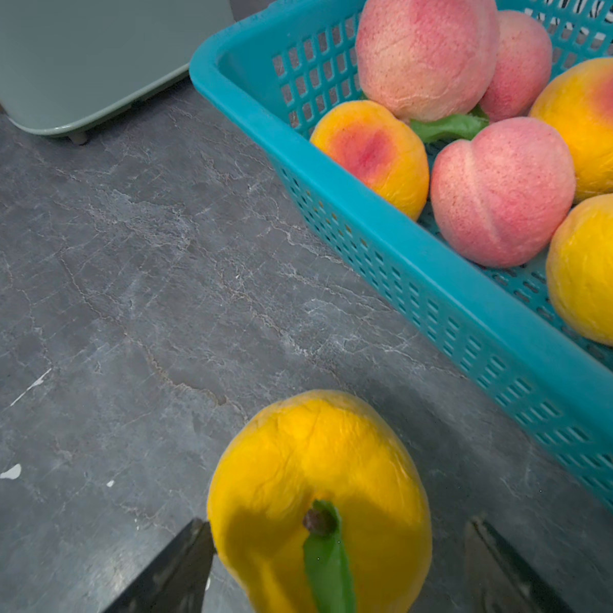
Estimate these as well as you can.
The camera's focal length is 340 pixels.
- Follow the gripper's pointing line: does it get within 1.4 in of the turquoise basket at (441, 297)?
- nope
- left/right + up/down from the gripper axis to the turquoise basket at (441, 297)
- right by 1.1 in; up by 1.9 in
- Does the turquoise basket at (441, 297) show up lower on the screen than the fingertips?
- nope
